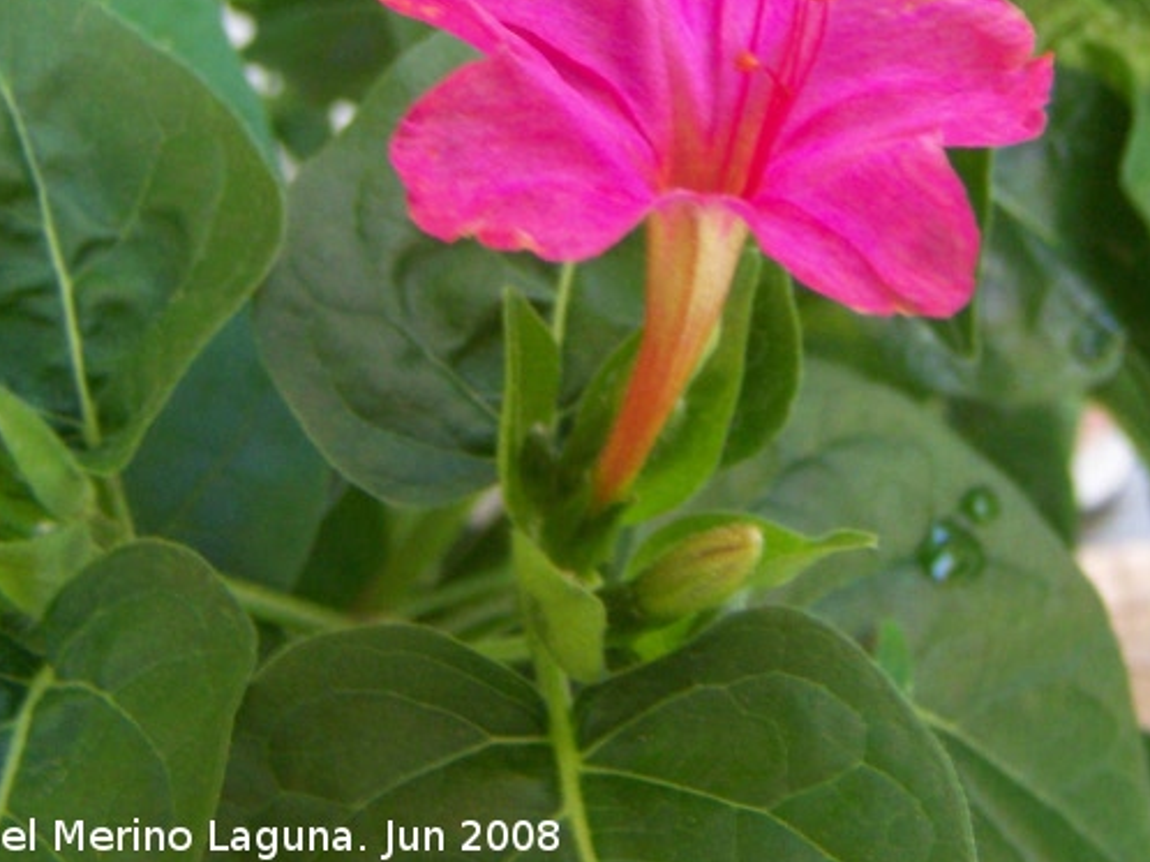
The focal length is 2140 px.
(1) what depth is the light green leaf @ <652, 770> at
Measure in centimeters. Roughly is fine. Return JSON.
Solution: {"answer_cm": 11}
